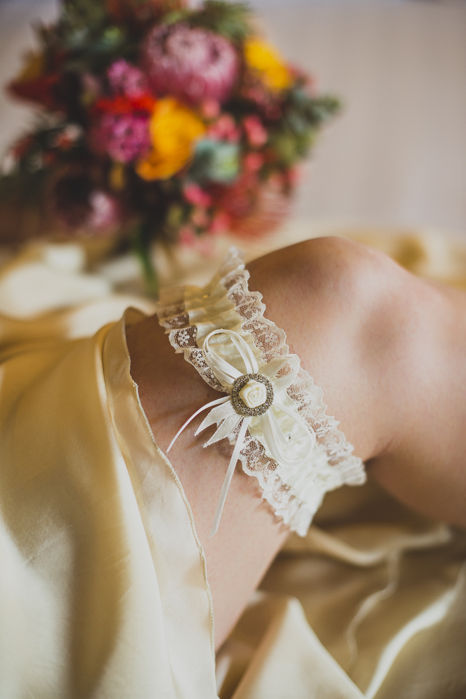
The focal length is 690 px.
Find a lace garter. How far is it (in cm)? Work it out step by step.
Pixel: (259, 396)
Edge pixels: (196, 286), (317, 507)
Size in pixels = sqrt((317 - 196)**2 + (507 - 286)**2) = 252 px
Actual size ~ 13.9 cm
Distance = focal length * actual size / size in pixels = 690 * 13.9 / 252 = 38.1 cm
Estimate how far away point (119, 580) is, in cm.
36.1
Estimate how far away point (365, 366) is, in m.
0.403
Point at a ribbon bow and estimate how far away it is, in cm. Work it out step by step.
Pixel: (250, 408)
Edge pixels: (212, 535), (236, 333)
Size in pixels = sqrt((236 - 212)**2 + (535 - 333)**2) = 203 px
Actual size ~ 11.0 cm
Distance = focal length * actual size / size in pixels = 690 * 11.0 / 203 = 37.4 cm
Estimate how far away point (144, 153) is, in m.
0.567
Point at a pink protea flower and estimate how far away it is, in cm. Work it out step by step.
Pixel: (190, 63)
Edge pixels: (144, 47), (236, 78)
Size in pixels = sqrt((236 - 144)**2 + (78 - 47)**2) = 97 px
Actual size ~ 8.0 cm
Distance = focal length * actual size / size in pixels = 690 * 8.0 / 97 = 56.9 cm
